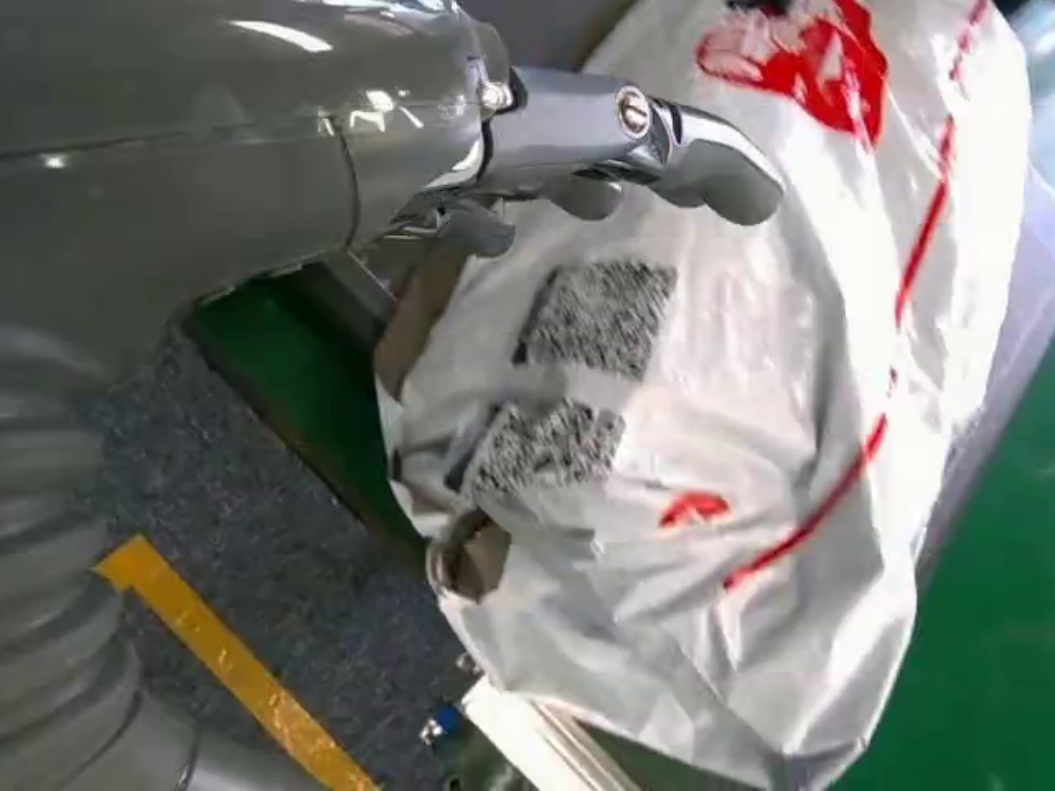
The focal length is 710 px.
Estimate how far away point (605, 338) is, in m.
0.182
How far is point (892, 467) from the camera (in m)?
0.204
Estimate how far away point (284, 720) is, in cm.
78.6
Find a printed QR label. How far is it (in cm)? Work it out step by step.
Position in the image: (602, 300)
Edge pixels: (533, 306), (659, 324)
Apparent size = √((659 - 533)² + (324 - 306)²) = 127 px
Physical size ≈ 3.5 cm
Distance from the camera = focal length × physical size / apparent size = 710 × 3.5 / 127 = 19.6 cm
